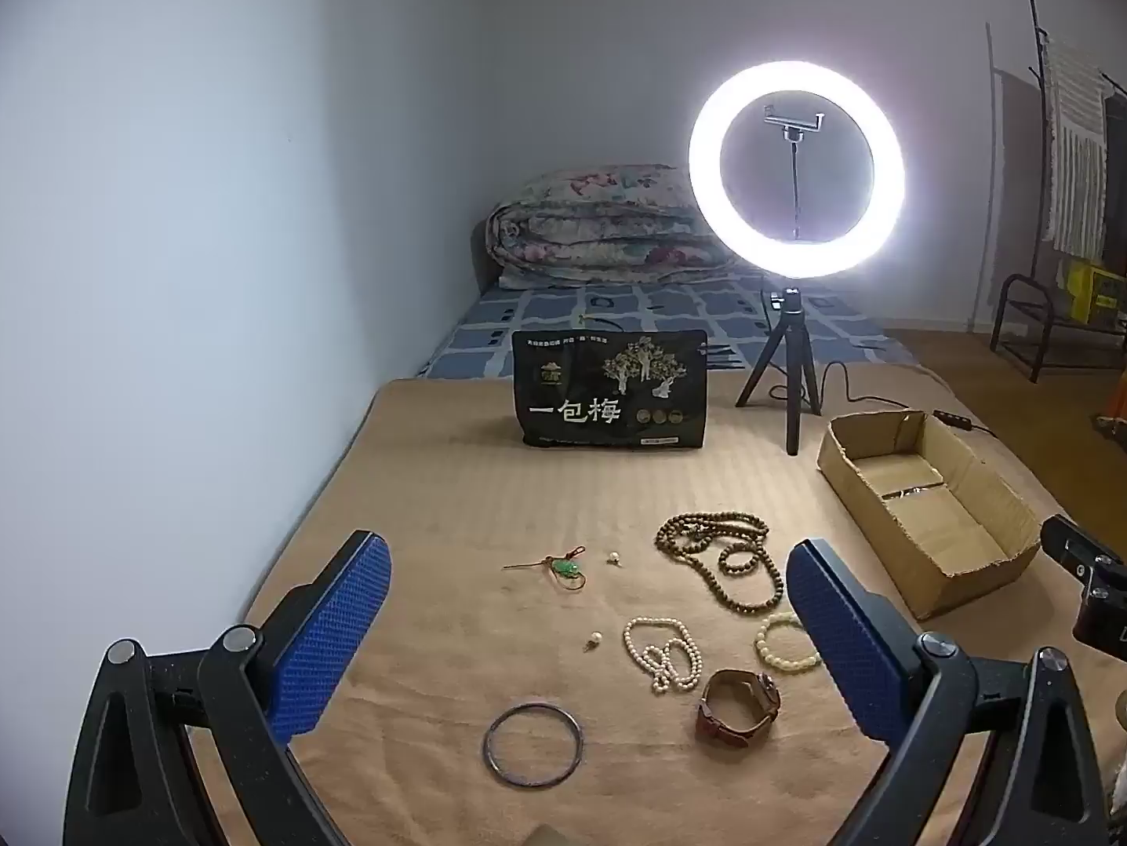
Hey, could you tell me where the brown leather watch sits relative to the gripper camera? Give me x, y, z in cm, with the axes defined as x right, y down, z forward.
[12.8, 20.9, 29.2]
